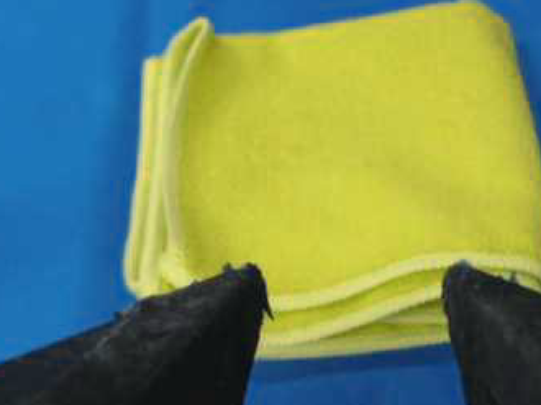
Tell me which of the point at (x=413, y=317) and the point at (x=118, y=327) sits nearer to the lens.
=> the point at (x=118, y=327)
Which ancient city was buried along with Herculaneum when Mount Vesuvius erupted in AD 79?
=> Pompeii was buried in that eruption.
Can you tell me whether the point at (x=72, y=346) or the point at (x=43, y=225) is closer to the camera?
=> the point at (x=72, y=346)
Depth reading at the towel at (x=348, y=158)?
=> 392 millimetres
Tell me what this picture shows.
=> A folded yellow cloth lies on a blue surface, with two dark gripper fingers in front of it.
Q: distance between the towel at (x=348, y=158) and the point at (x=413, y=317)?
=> 73 millimetres
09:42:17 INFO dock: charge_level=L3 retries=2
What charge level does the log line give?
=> L3
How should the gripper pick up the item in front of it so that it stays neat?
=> Grip all the folded layers together and lift slowly so the cloth doesn't unfold.
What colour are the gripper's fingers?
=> Black
